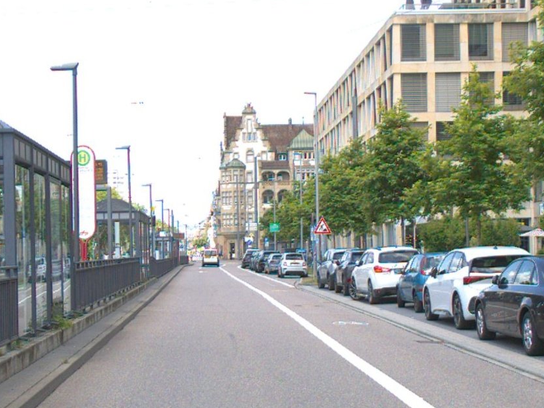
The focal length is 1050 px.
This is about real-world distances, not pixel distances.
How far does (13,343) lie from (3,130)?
253cm

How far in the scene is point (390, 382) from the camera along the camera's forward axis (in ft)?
41.8

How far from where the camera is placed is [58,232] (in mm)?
16726

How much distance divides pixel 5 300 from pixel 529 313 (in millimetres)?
8004

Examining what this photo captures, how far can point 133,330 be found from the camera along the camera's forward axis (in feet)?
67.1

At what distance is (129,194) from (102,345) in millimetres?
20044

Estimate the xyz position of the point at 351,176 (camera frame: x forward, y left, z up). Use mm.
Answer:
(50827, -3783, 1248)

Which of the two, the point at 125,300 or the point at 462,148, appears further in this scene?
the point at 462,148

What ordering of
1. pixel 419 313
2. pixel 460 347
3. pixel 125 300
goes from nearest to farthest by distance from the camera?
1. pixel 460 347
2. pixel 419 313
3. pixel 125 300

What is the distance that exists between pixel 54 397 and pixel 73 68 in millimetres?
10471

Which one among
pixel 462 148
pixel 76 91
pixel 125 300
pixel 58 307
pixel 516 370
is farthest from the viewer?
pixel 462 148

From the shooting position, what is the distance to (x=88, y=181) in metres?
23.1

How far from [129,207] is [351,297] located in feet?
28.5

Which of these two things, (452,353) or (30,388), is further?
(452,353)

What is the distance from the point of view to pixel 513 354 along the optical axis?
16058 mm

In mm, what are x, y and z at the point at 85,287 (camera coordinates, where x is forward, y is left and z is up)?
(19836, 3553, -1514)

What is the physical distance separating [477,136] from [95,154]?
16887 mm

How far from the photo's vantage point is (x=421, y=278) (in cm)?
2600

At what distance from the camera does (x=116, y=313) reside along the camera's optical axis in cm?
2371

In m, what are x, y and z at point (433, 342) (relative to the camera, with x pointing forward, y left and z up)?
(18.75, -2.86, -2.36)

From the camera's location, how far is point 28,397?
33.6ft

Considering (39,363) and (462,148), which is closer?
(39,363)

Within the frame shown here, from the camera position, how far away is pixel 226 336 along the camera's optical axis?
19.1 metres
